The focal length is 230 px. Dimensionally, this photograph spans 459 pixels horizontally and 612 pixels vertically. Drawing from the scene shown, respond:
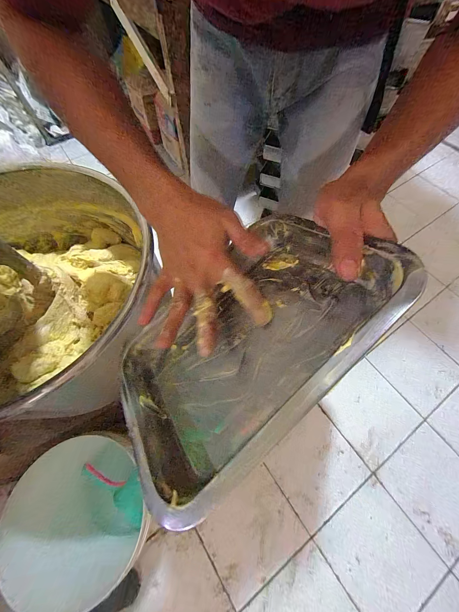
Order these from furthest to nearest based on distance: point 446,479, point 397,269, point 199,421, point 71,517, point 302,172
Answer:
point 446,479
point 71,517
point 302,172
point 199,421
point 397,269

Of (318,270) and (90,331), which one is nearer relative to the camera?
(318,270)

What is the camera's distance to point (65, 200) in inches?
21.74

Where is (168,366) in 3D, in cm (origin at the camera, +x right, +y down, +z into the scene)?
(-7.0, 6.9, 26.3)

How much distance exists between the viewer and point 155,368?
0.27 meters

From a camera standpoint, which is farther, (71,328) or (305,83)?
(71,328)

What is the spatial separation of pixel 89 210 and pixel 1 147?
36.45 inches

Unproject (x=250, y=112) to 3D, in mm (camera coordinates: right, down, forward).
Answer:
(43, -409, 483)

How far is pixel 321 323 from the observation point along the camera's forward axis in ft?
0.66

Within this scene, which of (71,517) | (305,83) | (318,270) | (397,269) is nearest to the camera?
(397,269)

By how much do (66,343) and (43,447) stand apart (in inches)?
12.17

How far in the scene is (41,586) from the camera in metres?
0.55

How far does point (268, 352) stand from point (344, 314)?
7.5 cm

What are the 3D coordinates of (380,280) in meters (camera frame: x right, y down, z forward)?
(0.126, -0.021, 0.191)

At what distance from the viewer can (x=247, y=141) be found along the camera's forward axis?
51.7cm

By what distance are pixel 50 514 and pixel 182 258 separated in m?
0.85

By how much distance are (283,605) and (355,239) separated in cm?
103.1

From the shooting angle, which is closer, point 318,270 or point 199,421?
point 199,421

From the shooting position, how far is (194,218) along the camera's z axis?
247mm

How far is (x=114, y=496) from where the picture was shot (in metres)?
0.73

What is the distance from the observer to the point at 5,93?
1340 mm

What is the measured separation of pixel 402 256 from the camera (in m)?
0.16

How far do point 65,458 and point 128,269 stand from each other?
2.060ft
